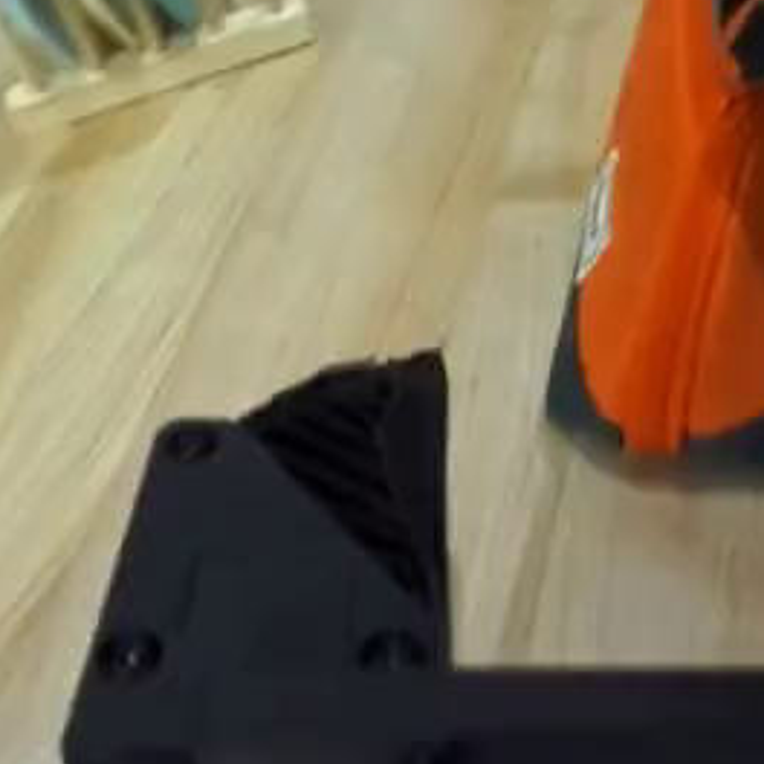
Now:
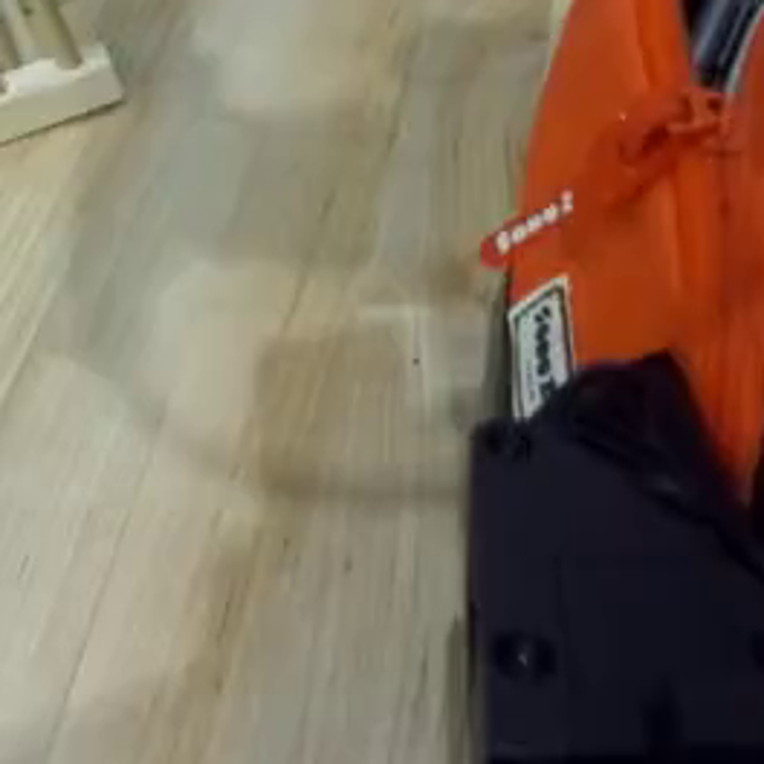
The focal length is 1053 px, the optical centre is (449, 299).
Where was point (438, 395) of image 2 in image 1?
[556, 266]
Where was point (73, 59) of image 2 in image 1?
[276, 7]
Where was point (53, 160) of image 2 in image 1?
[257, 86]
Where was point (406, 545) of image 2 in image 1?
[521, 373]
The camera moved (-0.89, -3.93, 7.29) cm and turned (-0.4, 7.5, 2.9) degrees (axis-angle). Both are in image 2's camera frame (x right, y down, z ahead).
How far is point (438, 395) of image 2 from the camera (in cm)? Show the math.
Same point in image 1: (556, 266)
Lens distortion: small
Corrected for the turn = (556, 266) rotated by (0.4, -7.5, -2.9) degrees = (416, 257)
Disparity in y = 257 - 395 = -138 px
Pixels from centre = 257 - 299 = -42 px
Depth = (focal length * move down - pixels from centre * move ahead) / disparity = (1053 * (-3.93) - (-42) * 7.29) / (-138) = (-4138.29 - (-306.18)) / (-138) = -3832.11 / (-138) = 27.8 cm
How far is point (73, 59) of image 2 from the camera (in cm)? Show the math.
Same point in image 1: (276, 7)
Lens distortion: small
Corrected for the turn = (276, 7) rotated by (0.4, -7.5, -2.9) degrees = (115, 3)
Disparity in y = 3 - 59 = -56 px
Pixels from centre = 3 - 299 = -296 px
Depth = (focal length * move down - pixels from centre * move ahead) / disparity = (1053 * (-3.93) - (-296) * 7.29) / (-56) = (-4138.29 - (-2157.84)) / (-56) = -1980.45 / (-56) = 35.4 cm
